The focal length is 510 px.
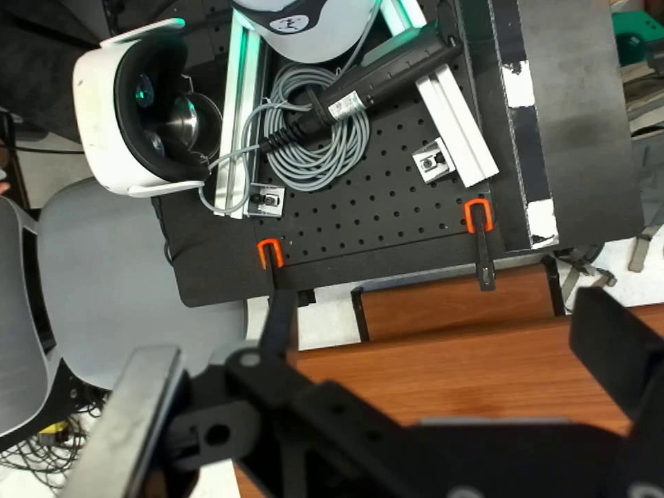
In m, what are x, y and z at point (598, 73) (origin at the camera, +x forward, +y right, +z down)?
(0.538, 0.289, -0.190)

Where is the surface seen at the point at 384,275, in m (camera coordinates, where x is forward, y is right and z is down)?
(0.647, 0.067, 0.034)

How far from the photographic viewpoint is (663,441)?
0.079 metres

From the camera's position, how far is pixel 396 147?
0.616 meters

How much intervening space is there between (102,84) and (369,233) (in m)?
0.340

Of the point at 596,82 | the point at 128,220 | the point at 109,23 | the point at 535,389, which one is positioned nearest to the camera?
the point at 596,82

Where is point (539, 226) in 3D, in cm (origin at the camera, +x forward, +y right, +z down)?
(57.5, 23.9, -2.6)

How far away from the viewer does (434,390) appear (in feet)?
2.123

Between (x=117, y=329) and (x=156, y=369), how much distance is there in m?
0.860

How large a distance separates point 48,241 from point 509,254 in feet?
2.562

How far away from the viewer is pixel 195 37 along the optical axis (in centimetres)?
67.7

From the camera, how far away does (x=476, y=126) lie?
0.565 metres

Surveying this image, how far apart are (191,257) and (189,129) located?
0.593 ft

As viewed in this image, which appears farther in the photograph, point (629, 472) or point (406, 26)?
point (406, 26)

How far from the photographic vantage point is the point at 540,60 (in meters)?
0.553

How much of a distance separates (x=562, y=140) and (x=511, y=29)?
135 mm

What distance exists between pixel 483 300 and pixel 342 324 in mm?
395

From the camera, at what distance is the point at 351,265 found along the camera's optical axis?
65.9cm

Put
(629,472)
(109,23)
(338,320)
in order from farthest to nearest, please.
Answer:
(338,320) > (109,23) > (629,472)

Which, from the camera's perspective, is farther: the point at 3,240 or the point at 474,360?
the point at 3,240

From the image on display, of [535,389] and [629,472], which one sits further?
[535,389]

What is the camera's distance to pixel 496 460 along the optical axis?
84mm

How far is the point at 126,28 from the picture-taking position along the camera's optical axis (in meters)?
0.709
